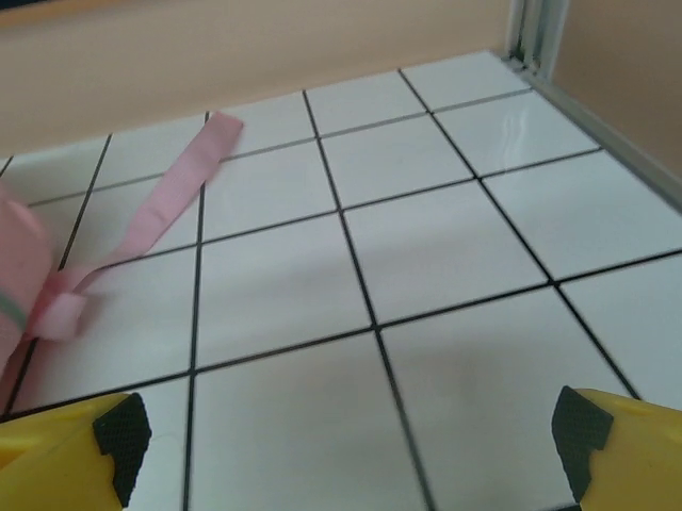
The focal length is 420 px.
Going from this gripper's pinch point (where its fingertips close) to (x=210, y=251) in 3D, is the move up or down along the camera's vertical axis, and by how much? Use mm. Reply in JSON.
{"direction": "up", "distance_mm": 40}

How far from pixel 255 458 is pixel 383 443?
0.057 m

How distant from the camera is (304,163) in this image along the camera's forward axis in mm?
340

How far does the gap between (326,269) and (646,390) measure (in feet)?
0.557

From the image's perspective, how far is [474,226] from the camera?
266 mm

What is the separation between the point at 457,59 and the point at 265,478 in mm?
421

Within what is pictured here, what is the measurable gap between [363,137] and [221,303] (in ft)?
0.618

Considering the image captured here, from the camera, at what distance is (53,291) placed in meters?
0.260

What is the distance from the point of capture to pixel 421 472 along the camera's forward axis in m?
0.174

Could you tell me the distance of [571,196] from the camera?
0.273 metres

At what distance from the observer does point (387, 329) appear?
22.3 cm

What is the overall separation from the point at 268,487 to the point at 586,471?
13.7 centimetres

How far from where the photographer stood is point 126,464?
3.34 inches

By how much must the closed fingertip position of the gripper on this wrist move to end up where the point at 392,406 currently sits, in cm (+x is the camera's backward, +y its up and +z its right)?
(-10.1, -3.3, 2.2)

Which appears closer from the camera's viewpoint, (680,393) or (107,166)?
(680,393)

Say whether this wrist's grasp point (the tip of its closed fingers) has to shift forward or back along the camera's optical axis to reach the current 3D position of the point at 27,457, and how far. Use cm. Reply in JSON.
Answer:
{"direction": "back", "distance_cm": 2.8}

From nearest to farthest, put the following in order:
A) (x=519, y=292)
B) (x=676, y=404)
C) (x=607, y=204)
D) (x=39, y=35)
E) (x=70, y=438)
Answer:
(x=70, y=438) < (x=676, y=404) < (x=519, y=292) < (x=607, y=204) < (x=39, y=35)

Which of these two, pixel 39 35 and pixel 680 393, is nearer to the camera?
pixel 680 393

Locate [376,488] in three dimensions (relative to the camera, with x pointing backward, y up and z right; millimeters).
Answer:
(-172, -94, 15)

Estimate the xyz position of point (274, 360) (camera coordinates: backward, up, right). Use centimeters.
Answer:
(-22.0, -5.2, -3.5)

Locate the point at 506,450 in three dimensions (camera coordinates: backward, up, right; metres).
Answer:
(-0.175, -0.080, 0.069)

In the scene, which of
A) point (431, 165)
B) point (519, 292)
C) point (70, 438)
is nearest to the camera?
point (70, 438)

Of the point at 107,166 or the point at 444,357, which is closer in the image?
the point at 444,357

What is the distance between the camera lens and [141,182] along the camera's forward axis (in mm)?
356

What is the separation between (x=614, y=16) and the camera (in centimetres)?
35.7

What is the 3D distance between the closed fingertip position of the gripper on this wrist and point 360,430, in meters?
0.105

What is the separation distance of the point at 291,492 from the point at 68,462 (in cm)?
12.7
